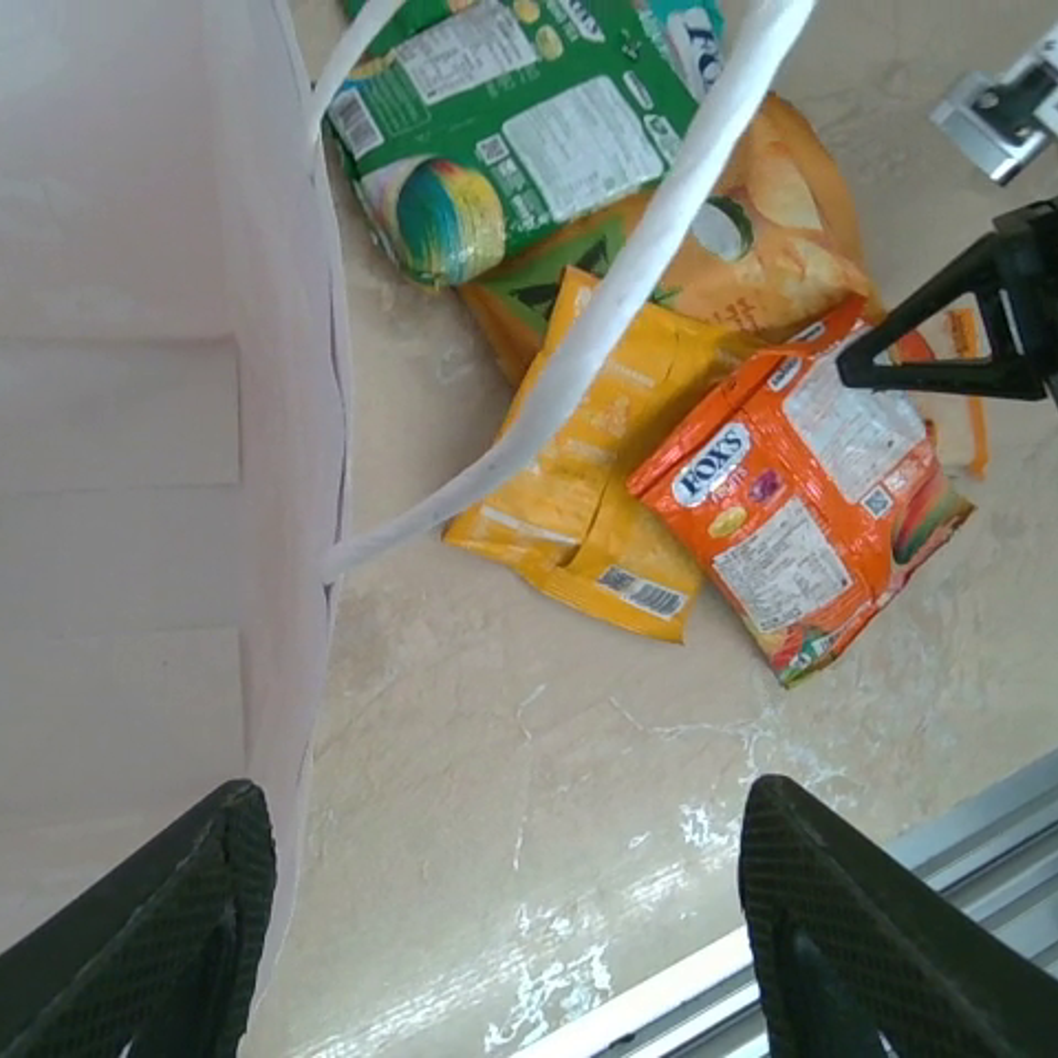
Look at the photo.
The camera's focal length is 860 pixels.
Input: Would an on-camera flash light the orange snack packet @ (803, 486) more strongly than the thin white handle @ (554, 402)?
Output: no
Input: If the photo is rotated 180 degrees, on which side of the thin white handle does the orange snack packet @ (803, 486) appear, right or left?
Output: left
Input: In a horizontally flipped copy of this photo, which side would the yellow packet @ (563, 523) be on compared with the orange snack packet @ (803, 486), left or right?
Output: right
Input: Subtracting the camera distance of the yellow packet @ (563, 523) from that of the thin white handle, is the result negative or positive?
Output: negative
